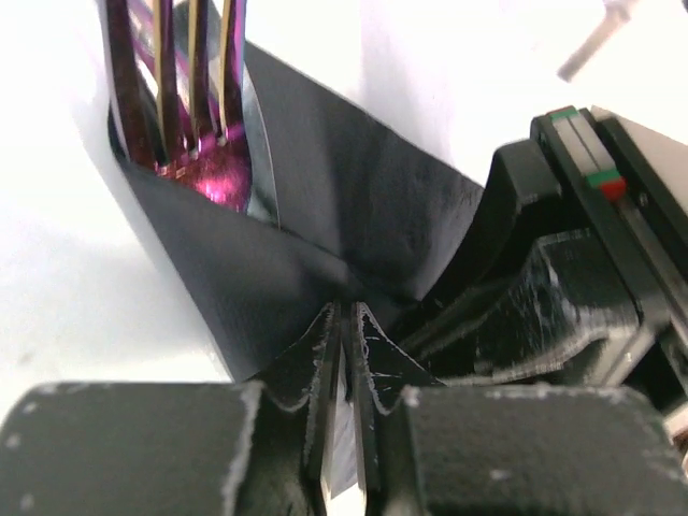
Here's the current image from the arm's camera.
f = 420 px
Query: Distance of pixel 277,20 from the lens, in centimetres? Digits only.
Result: 9.9
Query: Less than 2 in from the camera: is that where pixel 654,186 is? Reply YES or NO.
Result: NO.
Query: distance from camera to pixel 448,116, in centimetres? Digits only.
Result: 15.7
